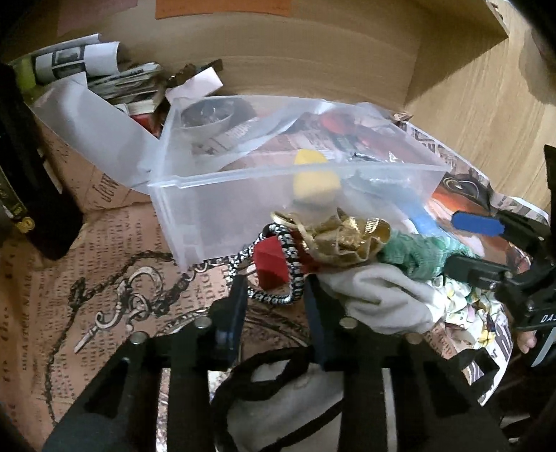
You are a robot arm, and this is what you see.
- which of the point at (271, 261) and the black-and-white braided scrunchie at (294, 259) does the camera see from farther away
- I think the point at (271, 261).
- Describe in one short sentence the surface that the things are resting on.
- They are resting on a brown patterned cloth.
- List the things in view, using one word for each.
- Bin, cloth, gripper, paper
- If I drew a straight line from the point at (314, 177) to the black-and-white braided scrunchie at (294, 259), how long would it be?
- Approximately 4.8 cm.
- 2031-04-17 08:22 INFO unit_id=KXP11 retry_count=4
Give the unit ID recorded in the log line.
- KXP11
- What's the depth of the point at (314, 177) in this frame?
- It's 12.2 cm away.
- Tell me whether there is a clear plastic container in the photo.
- Yes, there is one.
